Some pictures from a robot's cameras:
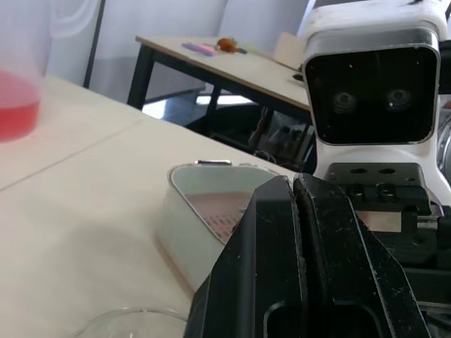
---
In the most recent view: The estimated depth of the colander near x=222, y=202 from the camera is 42.3 centimeters.
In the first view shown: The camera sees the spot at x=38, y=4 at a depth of 43.3 centimeters.
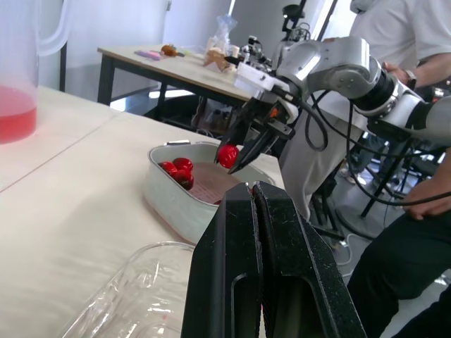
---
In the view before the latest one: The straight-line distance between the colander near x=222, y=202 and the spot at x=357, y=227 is 35.8 centimeters.
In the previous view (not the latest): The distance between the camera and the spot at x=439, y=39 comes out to 11.3 centimeters.
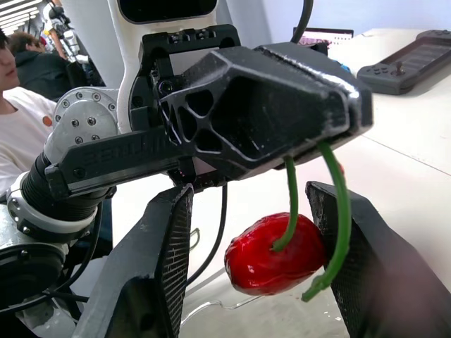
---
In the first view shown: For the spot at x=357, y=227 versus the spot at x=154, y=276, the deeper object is the spot at x=154, y=276.
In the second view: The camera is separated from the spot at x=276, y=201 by 7.4 centimeters.
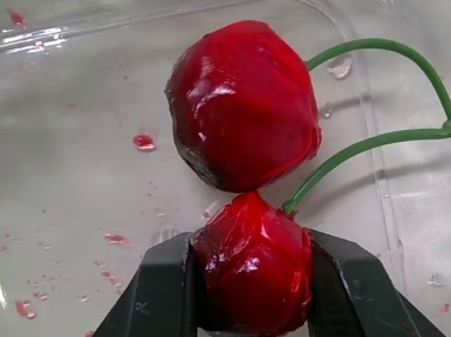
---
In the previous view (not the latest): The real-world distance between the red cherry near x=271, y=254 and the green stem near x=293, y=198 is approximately 1.7 centimeters.
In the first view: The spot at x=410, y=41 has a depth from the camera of 10.6 centimeters.
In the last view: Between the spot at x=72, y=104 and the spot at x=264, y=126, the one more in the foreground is the spot at x=264, y=126.
